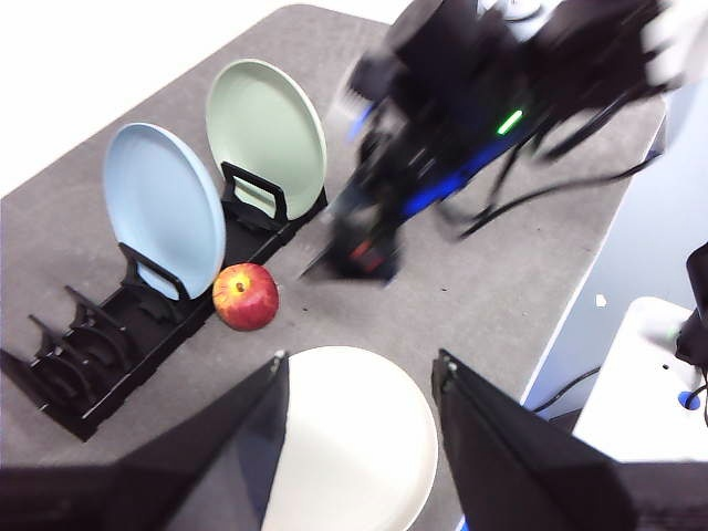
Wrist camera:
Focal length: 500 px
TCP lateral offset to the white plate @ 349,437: Left by 1.3 centimeters.
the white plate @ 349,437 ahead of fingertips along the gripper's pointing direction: 28.6 centimeters.
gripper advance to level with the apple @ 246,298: 37.5 centimeters.
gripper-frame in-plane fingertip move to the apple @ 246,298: Left by 12.4 centimeters, then down by 14.8 centimeters.
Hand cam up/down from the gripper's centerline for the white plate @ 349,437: Down.
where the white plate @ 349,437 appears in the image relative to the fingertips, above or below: Below.
